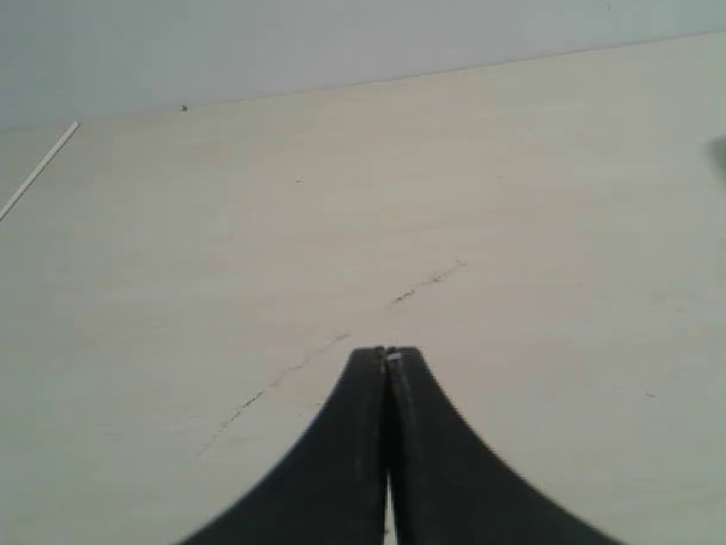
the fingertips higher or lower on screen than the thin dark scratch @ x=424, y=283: Lower
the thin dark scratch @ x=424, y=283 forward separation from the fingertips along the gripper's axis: 0.25 m
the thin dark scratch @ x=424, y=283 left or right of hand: Right
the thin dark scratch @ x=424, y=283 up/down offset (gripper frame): Down by 0.09 m
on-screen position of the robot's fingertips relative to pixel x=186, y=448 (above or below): Above
